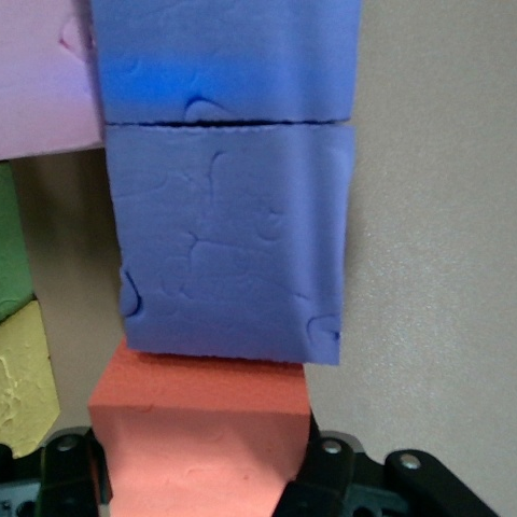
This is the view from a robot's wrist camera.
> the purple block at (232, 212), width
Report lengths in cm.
5.7
